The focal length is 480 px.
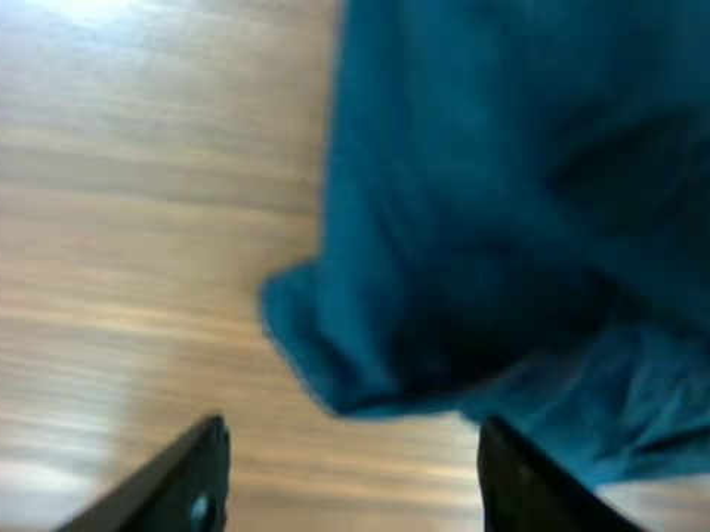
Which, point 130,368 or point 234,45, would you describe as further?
point 130,368

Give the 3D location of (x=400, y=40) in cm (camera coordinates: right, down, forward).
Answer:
(1.3, -6.6, 14.1)

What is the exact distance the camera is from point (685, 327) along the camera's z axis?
0.602 feet

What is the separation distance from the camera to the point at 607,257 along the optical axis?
17.3cm

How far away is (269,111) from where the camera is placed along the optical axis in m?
0.156

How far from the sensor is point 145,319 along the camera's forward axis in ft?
0.658

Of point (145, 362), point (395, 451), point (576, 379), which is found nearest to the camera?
point (576, 379)

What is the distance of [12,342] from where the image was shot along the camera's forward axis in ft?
0.672

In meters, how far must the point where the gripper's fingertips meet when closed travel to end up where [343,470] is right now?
0.185

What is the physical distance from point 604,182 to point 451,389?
9.8 centimetres

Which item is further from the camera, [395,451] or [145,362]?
[395,451]

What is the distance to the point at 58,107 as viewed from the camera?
0.504ft

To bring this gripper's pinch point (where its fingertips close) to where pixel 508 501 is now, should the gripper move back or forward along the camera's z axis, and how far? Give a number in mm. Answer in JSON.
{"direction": "back", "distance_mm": 18}

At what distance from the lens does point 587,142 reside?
157mm

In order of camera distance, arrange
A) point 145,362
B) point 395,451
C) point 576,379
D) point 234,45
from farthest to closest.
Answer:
1. point 395,451
2. point 145,362
3. point 576,379
4. point 234,45

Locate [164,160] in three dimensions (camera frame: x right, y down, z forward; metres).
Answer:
(-0.065, -0.036, 0.164)

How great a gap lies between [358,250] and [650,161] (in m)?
0.103

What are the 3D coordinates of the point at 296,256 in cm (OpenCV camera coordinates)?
(-2.3, -0.4, 18.7)

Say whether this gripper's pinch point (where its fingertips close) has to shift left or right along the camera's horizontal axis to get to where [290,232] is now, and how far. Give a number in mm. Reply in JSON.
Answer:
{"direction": "left", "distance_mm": 24}

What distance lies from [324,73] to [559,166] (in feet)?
0.274

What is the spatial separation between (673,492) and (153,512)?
0.329 metres

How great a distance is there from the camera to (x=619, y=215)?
16.7cm

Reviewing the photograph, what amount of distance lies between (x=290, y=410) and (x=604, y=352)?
0.143 metres

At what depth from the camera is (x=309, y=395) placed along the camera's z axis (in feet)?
0.750

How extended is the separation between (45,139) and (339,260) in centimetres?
10.6

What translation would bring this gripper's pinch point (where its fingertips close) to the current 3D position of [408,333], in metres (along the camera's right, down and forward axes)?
(0.022, -0.008, 0.093)

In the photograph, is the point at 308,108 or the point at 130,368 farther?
the point at 130,368
